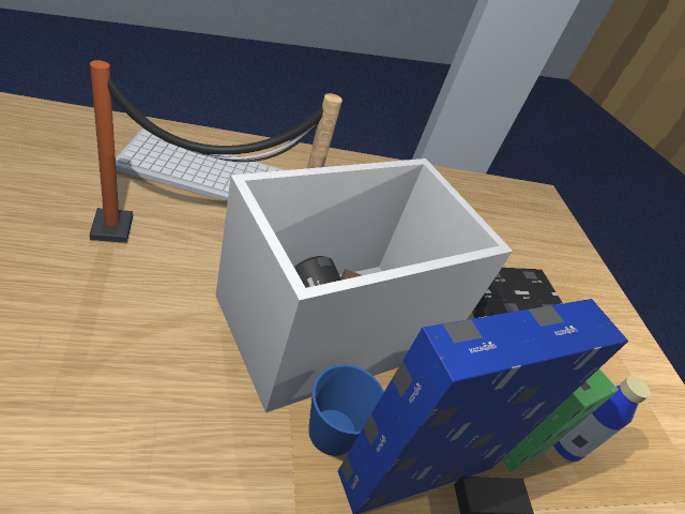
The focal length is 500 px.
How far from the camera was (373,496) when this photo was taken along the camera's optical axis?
53.5 centimetres

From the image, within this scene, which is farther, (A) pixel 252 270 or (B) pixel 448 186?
(B) pixel 448 186

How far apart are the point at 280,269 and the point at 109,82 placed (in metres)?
0.34

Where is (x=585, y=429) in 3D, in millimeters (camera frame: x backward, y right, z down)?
(-652, 318, 226)

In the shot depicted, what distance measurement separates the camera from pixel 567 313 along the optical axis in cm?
46.7

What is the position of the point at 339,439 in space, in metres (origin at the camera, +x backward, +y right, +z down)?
(-0.562, -0.003, 0.205)

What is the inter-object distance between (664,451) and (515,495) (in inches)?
12.00

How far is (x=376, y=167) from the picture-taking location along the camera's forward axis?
68.7 cm

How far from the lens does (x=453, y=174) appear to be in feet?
3.85

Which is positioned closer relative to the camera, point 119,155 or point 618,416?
point 618,416

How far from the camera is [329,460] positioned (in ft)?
1.98

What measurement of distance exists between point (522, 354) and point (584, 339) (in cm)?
7.5

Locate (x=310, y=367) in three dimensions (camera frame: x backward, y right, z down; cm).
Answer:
(-59.7, -3.8, 13.2)

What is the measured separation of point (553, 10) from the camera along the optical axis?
85.86 inches

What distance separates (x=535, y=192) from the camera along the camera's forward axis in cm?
121.4

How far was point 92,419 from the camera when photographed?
56.9cm

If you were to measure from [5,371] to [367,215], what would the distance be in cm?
50.3

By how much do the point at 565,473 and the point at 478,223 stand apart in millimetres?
360

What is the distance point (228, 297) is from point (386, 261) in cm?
28.9

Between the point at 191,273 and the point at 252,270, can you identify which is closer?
the point at 252,270

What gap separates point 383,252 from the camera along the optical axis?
84.5 centimetres

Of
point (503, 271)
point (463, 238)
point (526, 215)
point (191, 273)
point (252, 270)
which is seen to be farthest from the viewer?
point (526, 215)

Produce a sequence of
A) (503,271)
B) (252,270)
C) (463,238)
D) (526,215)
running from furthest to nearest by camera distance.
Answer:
1. (526,215)
2. (503,271)
3. (463,238)
4. (252,270)
